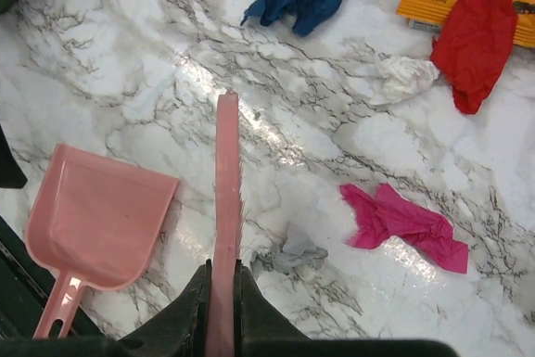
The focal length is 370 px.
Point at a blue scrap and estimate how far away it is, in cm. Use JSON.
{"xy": [311, 13], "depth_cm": 32.1}
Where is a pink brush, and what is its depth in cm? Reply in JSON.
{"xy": [233, 231], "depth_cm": 16.1}
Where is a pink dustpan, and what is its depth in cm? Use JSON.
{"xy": [99, 210], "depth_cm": 38.2}
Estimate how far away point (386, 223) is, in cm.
30.4
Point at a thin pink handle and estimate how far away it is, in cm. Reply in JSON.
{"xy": [68, 289], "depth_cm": 35.9}
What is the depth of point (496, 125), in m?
0.304
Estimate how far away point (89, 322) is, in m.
0.389
